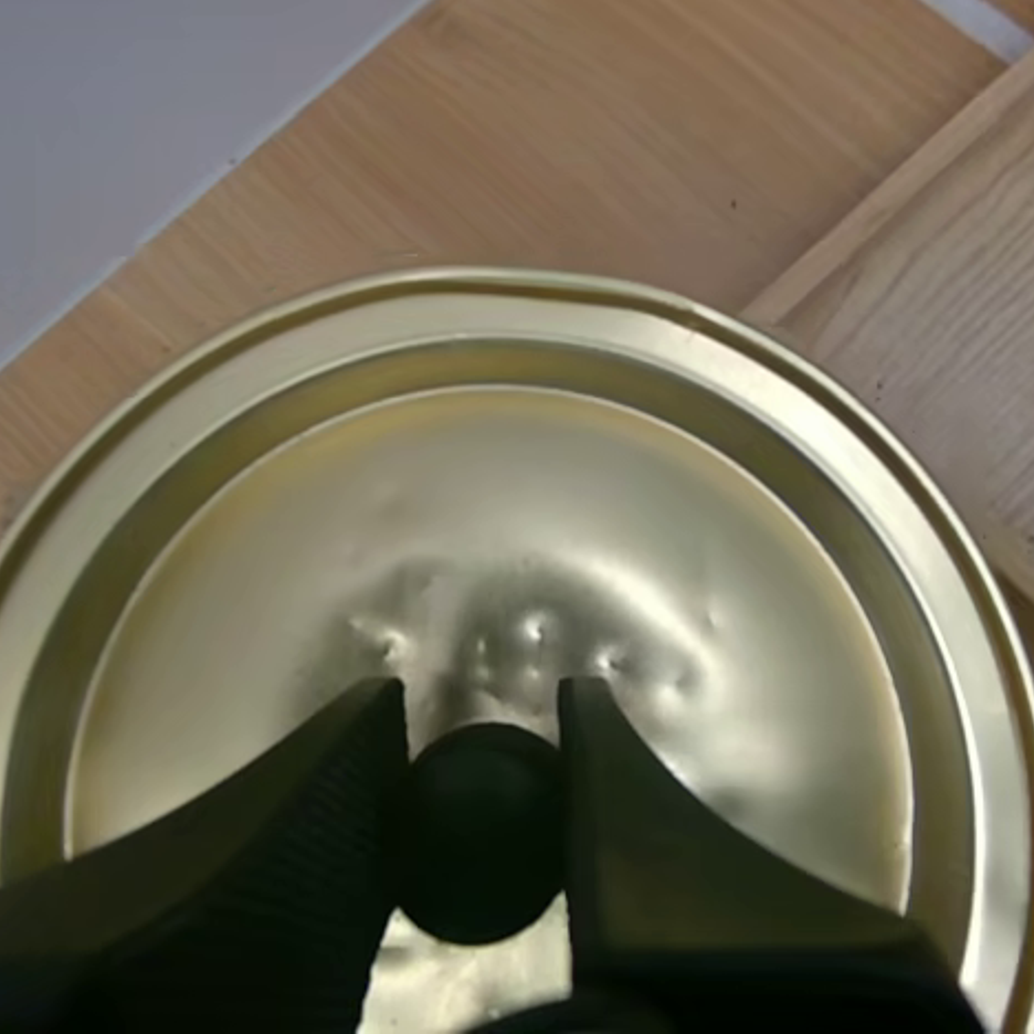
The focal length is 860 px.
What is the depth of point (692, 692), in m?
0.146
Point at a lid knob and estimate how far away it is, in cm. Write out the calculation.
Position in the image: (482, 840)
Opposite edges: (479, 723), (479, 944)
Apparent span = 944 - 723 = 221 px
Physical span ~ 2.9 cm
Distance = focal length * physical span / apparent span = 860 * 2.9 / 221 = 11.3 cm
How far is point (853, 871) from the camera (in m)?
0.141
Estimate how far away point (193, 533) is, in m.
0.148
